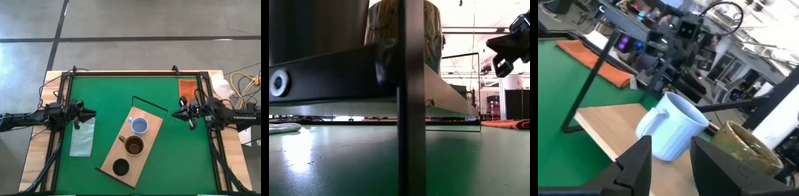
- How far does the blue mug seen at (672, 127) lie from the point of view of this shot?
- I'd estimate 12.2 inches.
